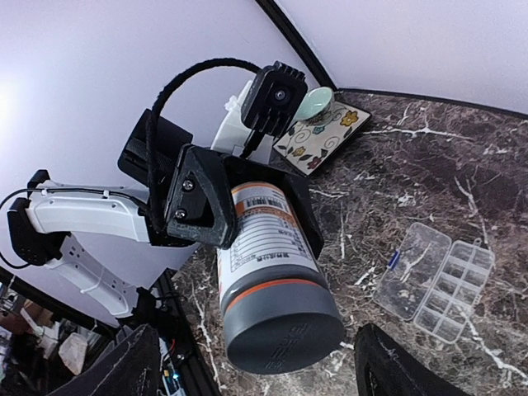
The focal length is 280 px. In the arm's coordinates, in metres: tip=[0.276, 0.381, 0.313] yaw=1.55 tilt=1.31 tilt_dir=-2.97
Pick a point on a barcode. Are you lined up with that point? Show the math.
Barcode: pixel (257, 201)
Spot straight below the gripper: (271, 347)
Offset right in the image ≈ -0.005 m
Offset up in the image ≈ 0.083 m
Image right, in the arm's axes = (cos(yaw), sin(yaw)) = (cos(1.55), sin(1.55)) = (0.021, 1.000)
Image up, in the arm's axes = (-sin(yaw), cos(yaw)) = (-1.000, 0.021)
Move = offset right · image right + offset up · image up = -0.005 · (0.021, 1.000) + 0.083 · (-1.000, 0.021) = (-0.083, -0.003) m
New position = tip + move = (0.276, 0.381) + (-0.083, -0.003) = (0.193, 0.378) m
Length of the move = √((-0.083)² + (-0.003)²) = 0.083 m
Lined up (within 0.02 m)? 0.083 ≥ 0.02, so no
